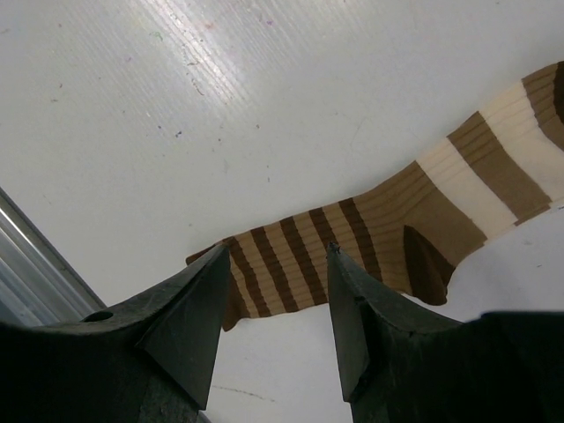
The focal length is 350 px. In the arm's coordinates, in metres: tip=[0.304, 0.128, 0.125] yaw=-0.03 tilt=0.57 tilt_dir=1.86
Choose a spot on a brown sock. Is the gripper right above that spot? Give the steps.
Brown sock: pixel (379, 229)
Spot straight below the gripper: (314, 184)
Gap right in the image ≈ 0.049 m
Gap up in the image ≈ -0.029 m
Image right, in the arm's axes = (cos(yaw), sin(yaw)) = (cos(-0.03), sin(-0.03)) = (1.000, -0.030)
Image up, in the arm's axes = (-sin(yaw), cos(yaw)) = (0.030, 1.000)
Move = gap right * image right + gap up * image up = 0.049 * (1.000, -0.030) + (-0.029) * (0.030, 1.000) = (0.048, -0.030) m
New position = tip + move = (0.304, 0.128) + (0.048, -0.030) = (0.352, 0.098) m
Length of the move = sqrt(0.048^2 + (-0.030)^2) = 0.057 m
Lined up (within 0.02 m)? 0.057 >= 0.02, so no
